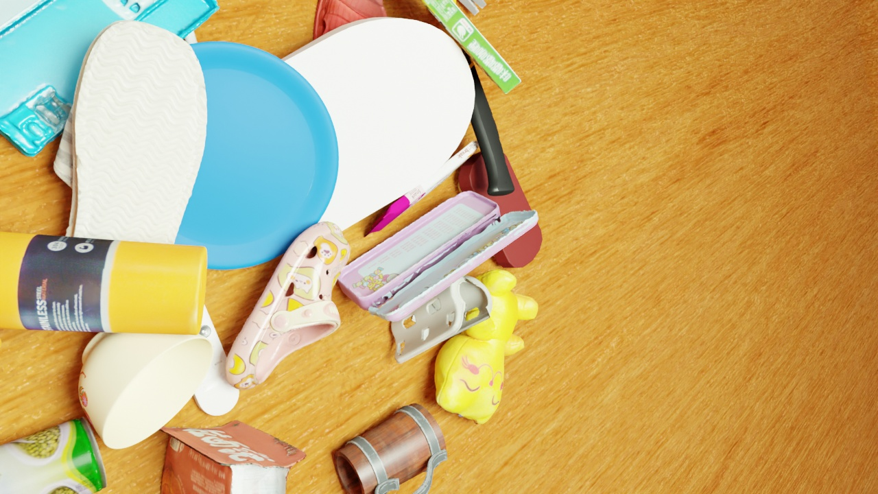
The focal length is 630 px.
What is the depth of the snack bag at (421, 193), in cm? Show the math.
Opposite edges: (367, 232), (478, 145)
Physical size parallel to the image plane ≈ 17.8 cm
Size in pixels = √((478 − 367)² + (232 − 145)²) = 141 px
Distance from the camera = focal length × physical size ÷ size in pixels = 630 × 17.8 ÷ 141 = 79.5 cm
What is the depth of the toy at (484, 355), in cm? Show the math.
Opposite edges: (512, 273), (451, 413)
Physical size parallel to the image plane ≈ 20.0 cm
Size in pixels = √((512 − 451)² + (413 − 273)²) = 153 px
Distance from the camera = focal length × physical size ÷ size in pixels = 630 × 20.0 ÷ 153 = 82.4 cm
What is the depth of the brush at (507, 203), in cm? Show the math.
Opposite edges: (474, 155), (527, 264)
Physical size parallel to the image plane ≈ 17.2 cm
Size in pixels = √((527 − 474)² + (264 − 155)²) = 121 px
Distance from the camera = focal length × physical size ÷ size in pixels = 630 × 17.2 ÷ 121 = 89.6 cm
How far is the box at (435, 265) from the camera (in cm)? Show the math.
Opposite edges: (338, 283), (536, 212)
Physical size parallel to the image plane ≈ 24.2 cm
Size in pixels = √((536 − 338)² + (283 − 212)²) = 210 px
Distance from the camera = focal length × physical size ÷ size in pixels = 630 × 24.2 ÷ 210 = 72.6 cm
